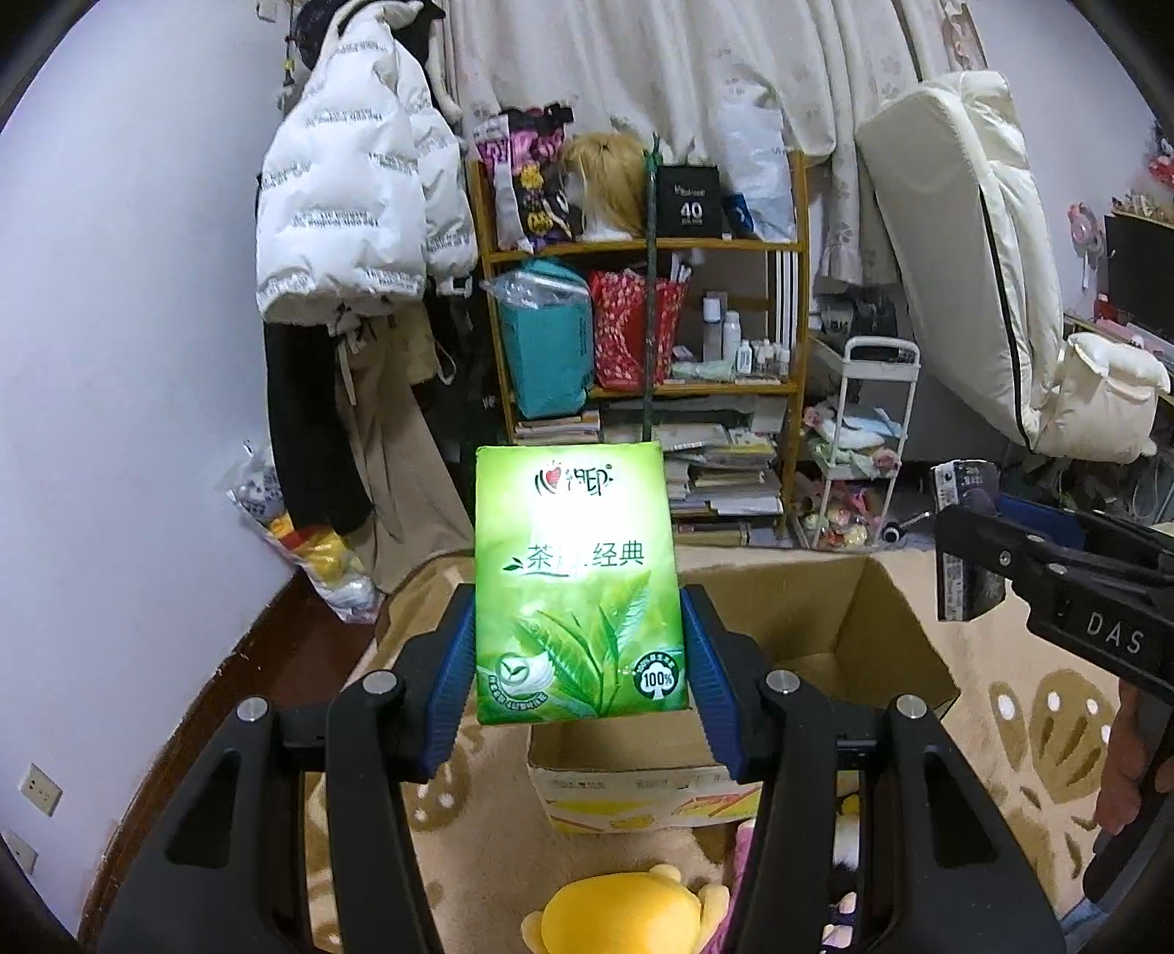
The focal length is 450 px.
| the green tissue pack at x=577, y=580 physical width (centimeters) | 4.9 |
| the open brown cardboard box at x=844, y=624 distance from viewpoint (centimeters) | 31.7 |
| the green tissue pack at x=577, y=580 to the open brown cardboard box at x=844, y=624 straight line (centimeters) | 32.1 |
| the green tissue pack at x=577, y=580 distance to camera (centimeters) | 10.6 |
